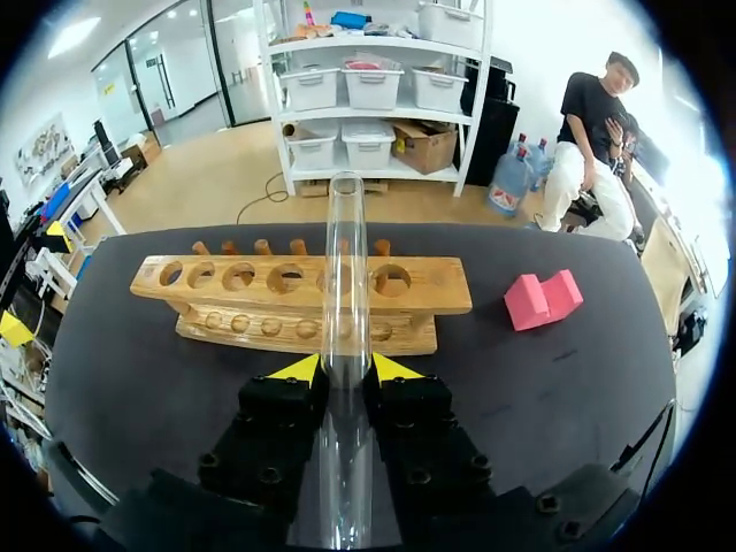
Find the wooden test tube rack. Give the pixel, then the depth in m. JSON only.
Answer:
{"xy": [436, 288], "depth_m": 0.127}

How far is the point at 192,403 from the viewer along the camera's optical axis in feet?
0.512

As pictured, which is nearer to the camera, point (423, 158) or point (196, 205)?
point (423, 158)

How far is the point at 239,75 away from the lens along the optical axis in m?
2.141

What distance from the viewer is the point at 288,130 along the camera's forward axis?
1.152m

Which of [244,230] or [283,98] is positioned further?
[283,98]

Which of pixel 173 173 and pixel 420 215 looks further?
pixel 173 173

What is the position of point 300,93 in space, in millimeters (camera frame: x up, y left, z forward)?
(891, 265, 995)

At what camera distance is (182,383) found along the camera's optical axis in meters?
0.166

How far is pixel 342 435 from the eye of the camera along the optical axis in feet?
0.275

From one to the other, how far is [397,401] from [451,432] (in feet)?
0.069

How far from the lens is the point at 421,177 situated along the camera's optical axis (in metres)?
1.409

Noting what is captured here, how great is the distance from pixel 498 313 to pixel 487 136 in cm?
158.2

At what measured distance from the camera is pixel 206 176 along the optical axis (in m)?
1.874

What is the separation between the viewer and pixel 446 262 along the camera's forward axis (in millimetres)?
138

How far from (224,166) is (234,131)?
1.030 meters

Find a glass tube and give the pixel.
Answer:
(345,229)

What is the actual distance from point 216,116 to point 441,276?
4.157 metres

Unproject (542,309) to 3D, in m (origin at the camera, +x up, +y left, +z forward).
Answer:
(-0.038, -0.167, 0.164)
